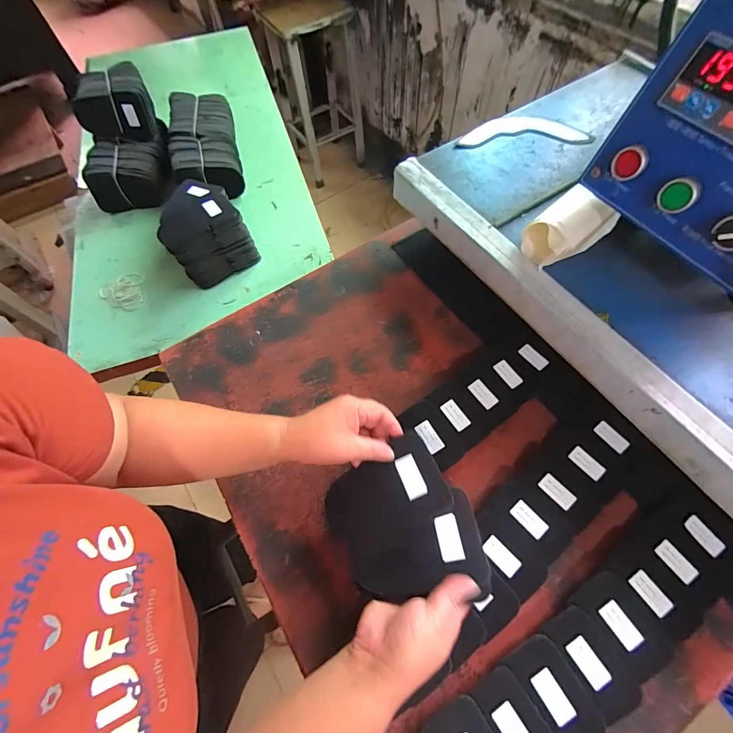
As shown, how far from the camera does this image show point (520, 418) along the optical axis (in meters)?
0.48

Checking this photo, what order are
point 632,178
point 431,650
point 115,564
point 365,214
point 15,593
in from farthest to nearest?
point 365,214, point 632,178, point 431,650, point 115,564, point 15,593

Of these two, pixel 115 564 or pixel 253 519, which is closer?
pixel 115 564

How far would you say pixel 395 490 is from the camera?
0.38m

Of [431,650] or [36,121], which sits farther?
[36,121]

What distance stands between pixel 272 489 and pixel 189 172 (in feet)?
2.20

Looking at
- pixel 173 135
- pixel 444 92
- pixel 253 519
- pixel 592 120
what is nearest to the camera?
pixel 253 519

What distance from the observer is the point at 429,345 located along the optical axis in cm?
54.1

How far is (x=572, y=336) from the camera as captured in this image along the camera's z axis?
0.40 meters

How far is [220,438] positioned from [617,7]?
1300mm

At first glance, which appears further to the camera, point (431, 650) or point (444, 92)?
point (444, 92)

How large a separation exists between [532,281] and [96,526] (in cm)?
48.0

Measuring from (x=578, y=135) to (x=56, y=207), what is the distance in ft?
7.25

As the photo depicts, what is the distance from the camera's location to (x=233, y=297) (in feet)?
2.27

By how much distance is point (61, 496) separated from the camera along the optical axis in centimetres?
23.3

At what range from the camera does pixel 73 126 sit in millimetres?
2031

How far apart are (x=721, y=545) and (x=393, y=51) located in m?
1.88

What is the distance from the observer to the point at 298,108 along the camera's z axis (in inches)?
67.75

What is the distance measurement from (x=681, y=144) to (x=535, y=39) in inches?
42.01

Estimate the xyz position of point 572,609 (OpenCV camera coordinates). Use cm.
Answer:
(22.2, 26.2, 38.2)

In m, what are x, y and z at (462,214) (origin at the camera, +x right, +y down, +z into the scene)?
(0.132, -0.208, 0.484)

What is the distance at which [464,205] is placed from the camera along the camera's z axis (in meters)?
0.48

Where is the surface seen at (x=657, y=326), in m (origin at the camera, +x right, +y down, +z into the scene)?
(0.325, -0.045, 0.397)
